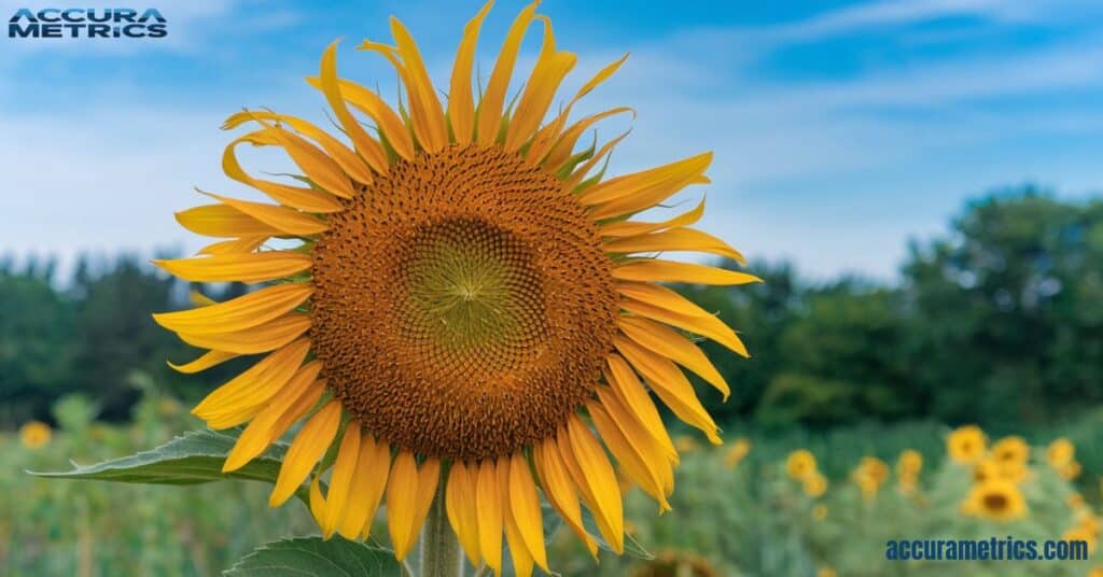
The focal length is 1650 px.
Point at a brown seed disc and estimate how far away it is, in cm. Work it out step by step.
Pixel: (463, 305)
Edges: (450, 456), (474, 145)
Size in pixels = √((474 - 450)² + (456 - 145)²) = 312 px
True size ≈ 14.3 cm
Distance = focal length · true size / size in pixels = 1650 · 14.3 / 312 = 75.6 cm
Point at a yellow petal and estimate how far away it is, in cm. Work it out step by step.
Pixel: (238, 310)
Edges: (162, 325), (313, 291)
Size in pixels = √((313 - 162)² + (325 - 291)²) = 155 px
True size ≈ 6.9 cm
Distance = focal length · true size / size in pixels = 1650 · 6.9 / 155 = 73.5 cm
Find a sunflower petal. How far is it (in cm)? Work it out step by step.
Pixel: (237, 267)
Edges: (154, 264), (312, 263)
Size in pixels = √((312 - 154)² + (264 - 263)²) = 158 px
True size ≈ 6.9 cm
Distance = focal length · true size / size in pixels = 1650 · 6.9 / 158 = 72.1 cm
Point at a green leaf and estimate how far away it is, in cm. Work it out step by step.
Pixel: (181, 462)
Edges: (29, 472), (282, 455)
Size in pixels = √((282 - 29)² + (472 - 455)²) = 254 px
True size ≈ 11.1 cm
Distance = focal length · true size / size in pixels = 1650 · 11.1 / 254 = 72.1 cm
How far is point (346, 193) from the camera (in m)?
0.75
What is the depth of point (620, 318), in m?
0.76
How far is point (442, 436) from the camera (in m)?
0.75
